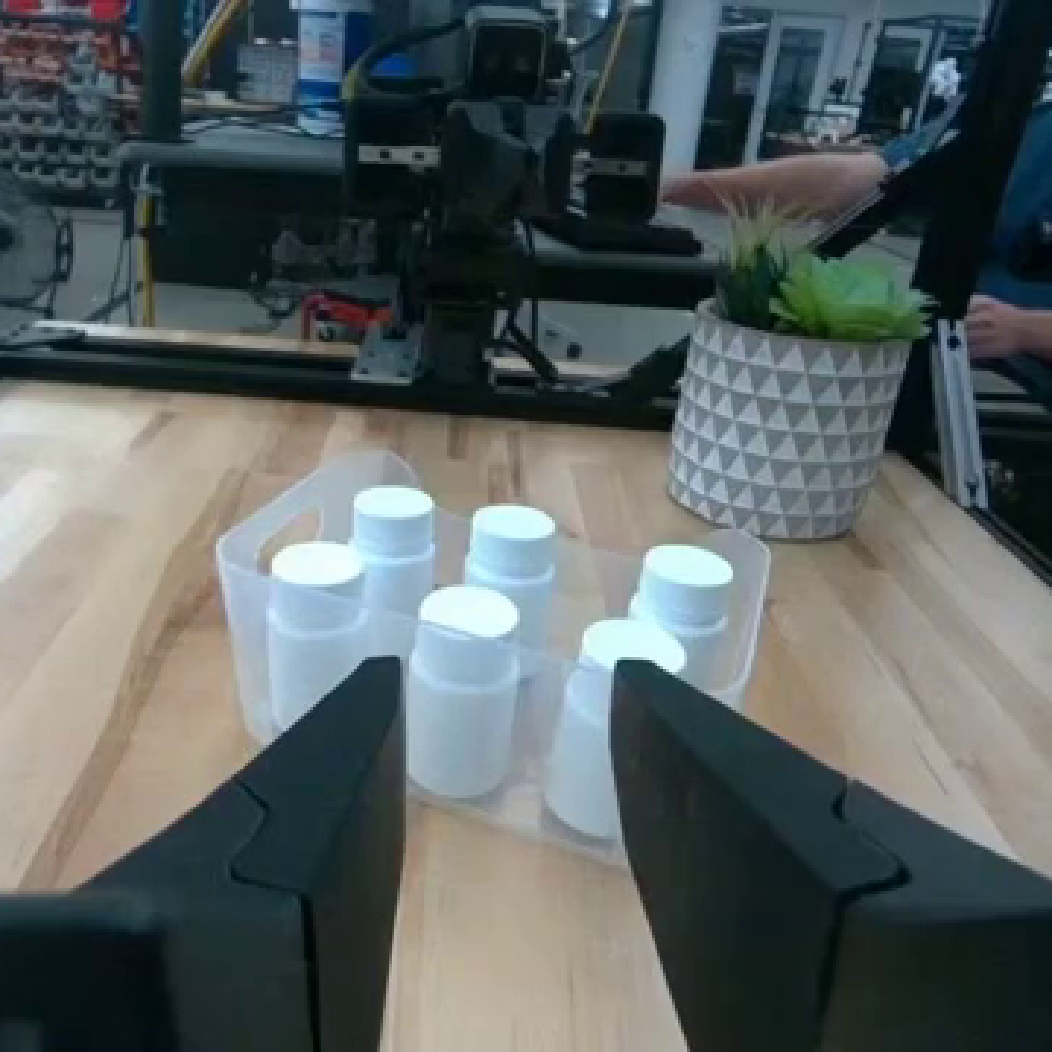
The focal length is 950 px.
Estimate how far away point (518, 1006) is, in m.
0.293
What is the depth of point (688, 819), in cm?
8.2
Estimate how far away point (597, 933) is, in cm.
31.9
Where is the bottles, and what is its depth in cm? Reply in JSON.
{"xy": [466, 694], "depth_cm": 33.7}
